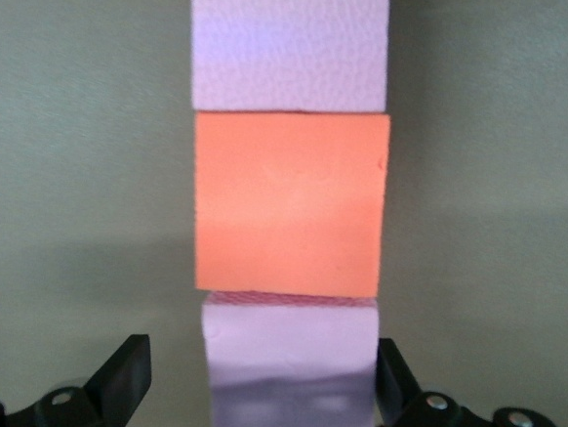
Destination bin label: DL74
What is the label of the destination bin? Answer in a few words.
DL74
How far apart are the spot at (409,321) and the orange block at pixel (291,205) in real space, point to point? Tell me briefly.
I'd say 10.0 centimetres.
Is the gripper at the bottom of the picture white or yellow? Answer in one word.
Black
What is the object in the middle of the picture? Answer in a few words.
an orange block
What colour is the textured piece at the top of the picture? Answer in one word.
Purple
